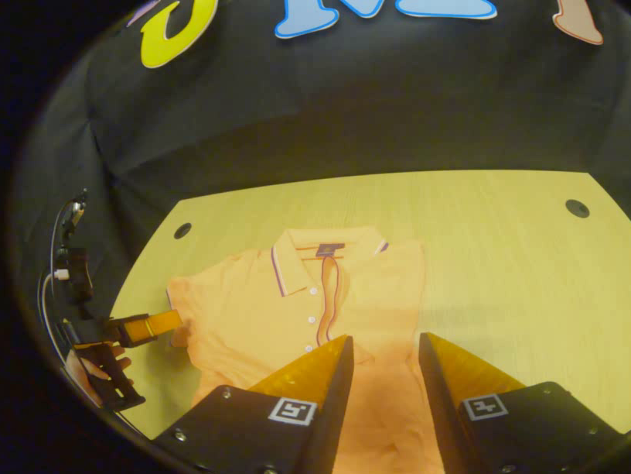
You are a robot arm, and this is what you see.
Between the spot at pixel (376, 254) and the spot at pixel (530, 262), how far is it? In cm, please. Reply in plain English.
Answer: approx 23 cm
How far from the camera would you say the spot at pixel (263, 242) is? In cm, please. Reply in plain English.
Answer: That's 46 cm.
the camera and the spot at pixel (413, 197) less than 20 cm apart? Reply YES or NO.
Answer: NO
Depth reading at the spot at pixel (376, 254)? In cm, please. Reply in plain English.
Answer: 34 cm, roughly.
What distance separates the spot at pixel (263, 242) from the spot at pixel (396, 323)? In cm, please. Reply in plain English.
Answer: Roughly 29 cm in a straight line.
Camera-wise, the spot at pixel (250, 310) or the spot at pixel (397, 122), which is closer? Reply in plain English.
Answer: The spot at pixel (250, 310), I think.
